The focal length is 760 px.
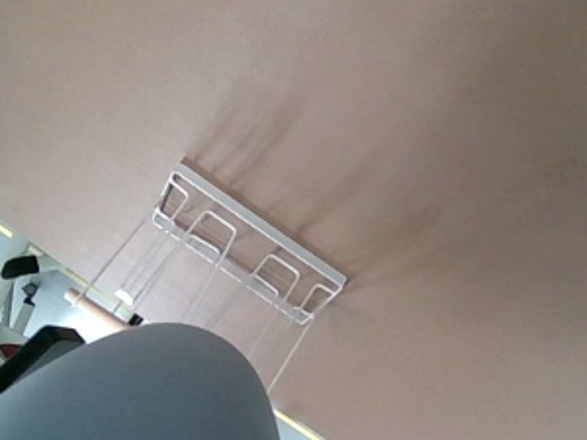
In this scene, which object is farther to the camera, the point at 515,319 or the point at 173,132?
the point at 173,132

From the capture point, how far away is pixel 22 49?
2.756 feet

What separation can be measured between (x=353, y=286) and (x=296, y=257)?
0.07 meters

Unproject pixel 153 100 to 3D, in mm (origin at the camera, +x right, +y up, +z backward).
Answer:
(-142, 121, -792)

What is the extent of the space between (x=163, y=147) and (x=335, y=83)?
271mm

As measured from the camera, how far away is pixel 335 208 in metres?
0.78

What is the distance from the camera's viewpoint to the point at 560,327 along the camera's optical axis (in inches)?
28.96

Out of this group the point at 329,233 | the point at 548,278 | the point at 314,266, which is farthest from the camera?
the point at 314,266

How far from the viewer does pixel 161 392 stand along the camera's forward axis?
14.8cm

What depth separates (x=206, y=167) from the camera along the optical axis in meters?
0.84

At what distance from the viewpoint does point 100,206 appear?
3.372ft

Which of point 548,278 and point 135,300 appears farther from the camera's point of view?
point 135,300

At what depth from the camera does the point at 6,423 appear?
12.7 cm

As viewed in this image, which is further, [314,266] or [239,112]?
[314,266]

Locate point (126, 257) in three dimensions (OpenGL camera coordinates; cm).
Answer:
(-23.8, -5.5, -109.9)

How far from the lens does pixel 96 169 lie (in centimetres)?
95.6

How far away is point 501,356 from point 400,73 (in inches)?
14.89

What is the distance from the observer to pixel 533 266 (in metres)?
0.69

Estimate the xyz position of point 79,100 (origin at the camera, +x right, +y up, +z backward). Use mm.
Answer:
(-235, 130, -859)

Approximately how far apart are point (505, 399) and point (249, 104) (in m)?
0.47

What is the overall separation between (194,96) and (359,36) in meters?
0.22

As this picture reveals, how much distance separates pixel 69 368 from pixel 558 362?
28.28 inches

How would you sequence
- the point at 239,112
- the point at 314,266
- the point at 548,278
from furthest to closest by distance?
the point at 314,266 → the point at 239,112 → the point at 548,278
